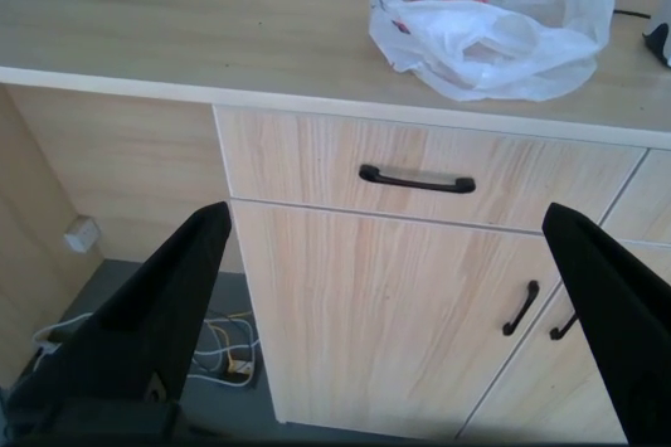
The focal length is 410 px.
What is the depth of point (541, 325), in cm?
63.1
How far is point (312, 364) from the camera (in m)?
0.788
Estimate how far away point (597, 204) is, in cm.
45.9
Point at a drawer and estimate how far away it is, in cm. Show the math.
Pixel: (310, 155)
Edge pixels: (221, 150), (612, 192)
Size in the image = sqrt((612 - 221)^2 + (192 - 150)^2) = 393 px
Physical size ≈ 42.7 cm
Depth = focal length * physical size / size in the image = 410 * 42.7 / 393 = 44.5 cm
